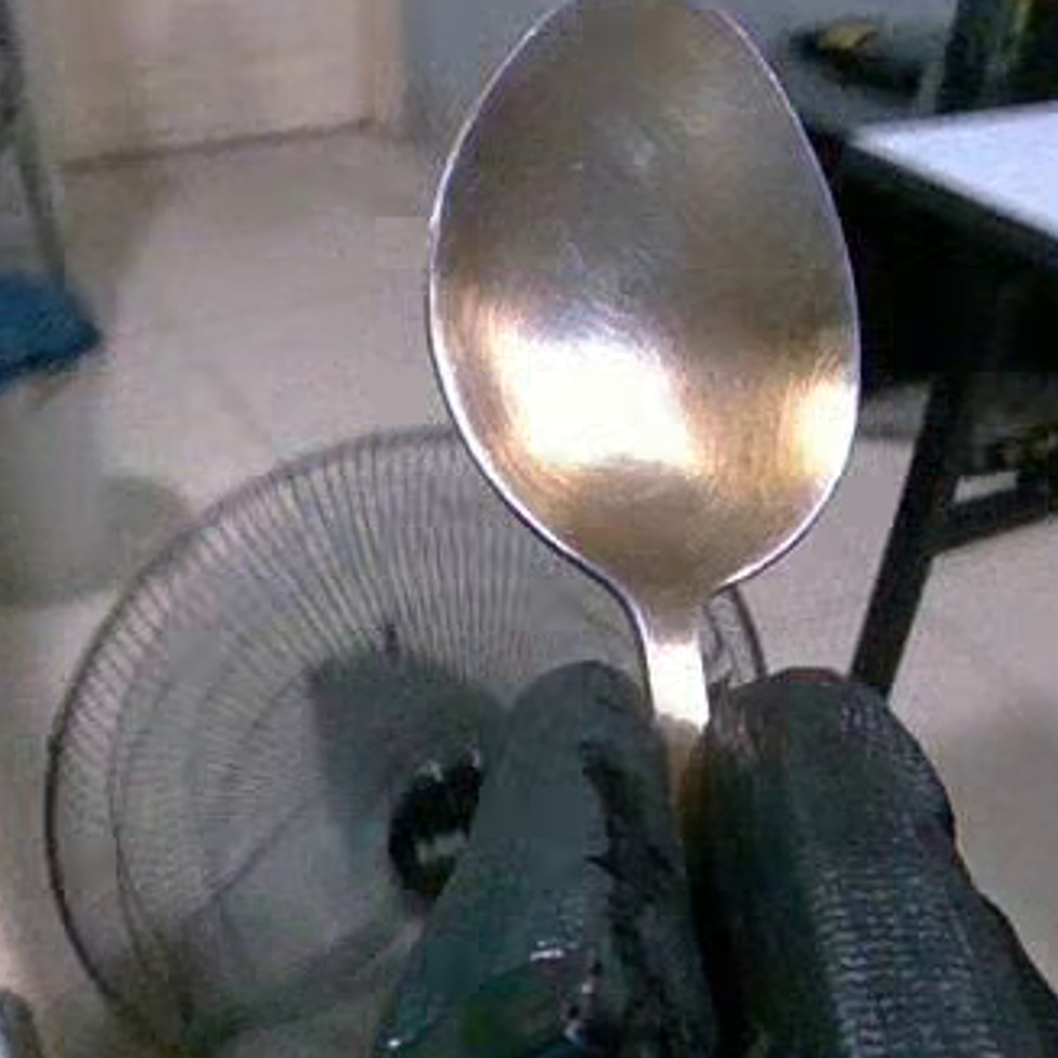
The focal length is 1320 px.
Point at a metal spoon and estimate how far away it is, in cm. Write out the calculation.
Position in the image: (645, 338)
Edge pixels: (495, 69), (802, 537)
Size in pixels = sqrt((802 - 495)**2 + (537 - 69)**2) = 560 px
Actual size ~ 4.9 cm
Distance from the camera = focal length * actual size / size in pixels = 1320 * 4.9 / 560 = 11.6 cm
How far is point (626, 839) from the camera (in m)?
0.07
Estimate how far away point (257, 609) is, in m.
0.72
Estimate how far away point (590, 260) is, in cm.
11.5
